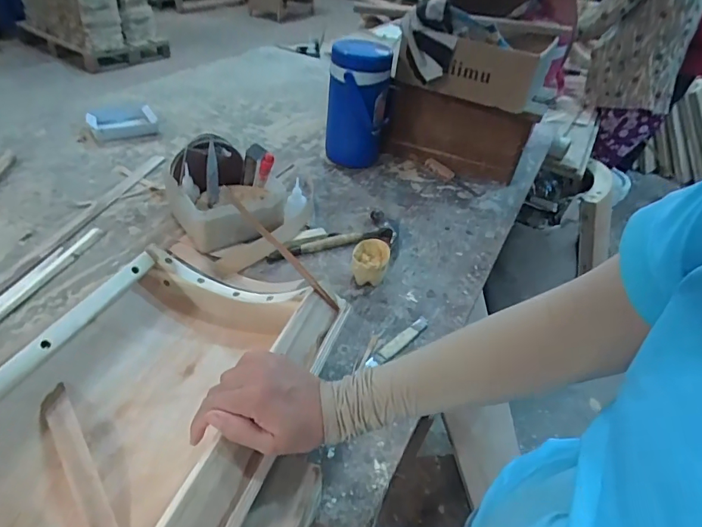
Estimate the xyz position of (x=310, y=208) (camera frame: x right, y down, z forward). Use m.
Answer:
(-0.073, -0.101, 0.815)

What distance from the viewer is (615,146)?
1692mm

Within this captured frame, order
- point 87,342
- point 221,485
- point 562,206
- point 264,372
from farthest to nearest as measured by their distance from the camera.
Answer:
point 562,206, point 87,342, point 264,372, point 221,485

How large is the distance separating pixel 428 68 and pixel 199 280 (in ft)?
2.03

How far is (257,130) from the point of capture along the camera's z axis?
109.1 centimetres

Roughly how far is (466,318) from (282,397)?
374 millimetres

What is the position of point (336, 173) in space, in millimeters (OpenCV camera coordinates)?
(-30, -192, 957)

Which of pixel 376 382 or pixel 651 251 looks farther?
pixel 376 382

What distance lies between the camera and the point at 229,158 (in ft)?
2.41

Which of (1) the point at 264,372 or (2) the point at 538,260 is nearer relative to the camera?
(1) the point at 264,372

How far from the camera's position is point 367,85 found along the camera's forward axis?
35.00 inches

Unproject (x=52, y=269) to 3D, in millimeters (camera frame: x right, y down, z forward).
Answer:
(-435, 9, 650)

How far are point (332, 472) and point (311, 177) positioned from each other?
0.59m

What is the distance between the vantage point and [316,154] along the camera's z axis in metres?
1.01

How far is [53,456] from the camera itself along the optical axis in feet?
1.41

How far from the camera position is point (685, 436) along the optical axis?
0.697 ft

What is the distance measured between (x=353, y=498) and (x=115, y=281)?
0.37 m

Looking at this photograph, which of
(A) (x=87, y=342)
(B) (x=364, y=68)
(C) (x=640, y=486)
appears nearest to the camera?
(C) (x=640, y=486)

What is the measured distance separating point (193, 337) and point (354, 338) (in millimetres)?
210

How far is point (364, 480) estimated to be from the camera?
0.47m

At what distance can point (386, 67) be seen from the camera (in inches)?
35.53

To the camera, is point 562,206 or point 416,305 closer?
point 416,305

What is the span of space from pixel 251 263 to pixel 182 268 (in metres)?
0.12
